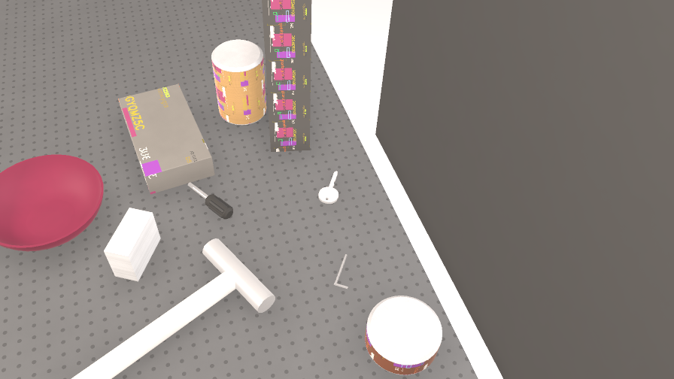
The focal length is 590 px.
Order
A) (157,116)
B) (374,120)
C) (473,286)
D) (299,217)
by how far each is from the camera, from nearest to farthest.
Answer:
(299,217)
(157,116)
(473,286)
(374,120)

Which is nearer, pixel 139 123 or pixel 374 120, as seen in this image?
pixel 139 123

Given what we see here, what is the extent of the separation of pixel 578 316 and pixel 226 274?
686 millimetres

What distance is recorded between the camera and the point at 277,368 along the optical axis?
654mm

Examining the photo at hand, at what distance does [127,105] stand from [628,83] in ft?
2.37

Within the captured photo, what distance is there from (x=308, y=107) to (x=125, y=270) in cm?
31.9

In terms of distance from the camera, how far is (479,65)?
1205 millimetres

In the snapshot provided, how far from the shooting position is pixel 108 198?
2.625ft

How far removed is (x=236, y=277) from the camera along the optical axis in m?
0.70

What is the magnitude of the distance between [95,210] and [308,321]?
0.30m

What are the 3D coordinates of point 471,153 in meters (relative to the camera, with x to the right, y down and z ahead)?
(0.303, -0.081, 1.322)

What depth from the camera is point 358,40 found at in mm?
2272

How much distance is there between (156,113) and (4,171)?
21.2 centimetres

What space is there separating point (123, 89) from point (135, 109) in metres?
0.11

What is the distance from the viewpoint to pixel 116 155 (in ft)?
2.80

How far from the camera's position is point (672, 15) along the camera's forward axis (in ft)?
2.40

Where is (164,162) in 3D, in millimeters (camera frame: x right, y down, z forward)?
(-234, -37, 796)

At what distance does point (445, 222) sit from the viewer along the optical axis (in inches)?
60.62

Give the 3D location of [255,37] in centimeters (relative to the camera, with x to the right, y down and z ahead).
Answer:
(-14.6, -27.2, 105.3)

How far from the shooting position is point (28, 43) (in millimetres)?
1012

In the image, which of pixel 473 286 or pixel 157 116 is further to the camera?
pixel 473 286

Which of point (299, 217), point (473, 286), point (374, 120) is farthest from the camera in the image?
point (374, 120)

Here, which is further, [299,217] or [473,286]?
[473,286]
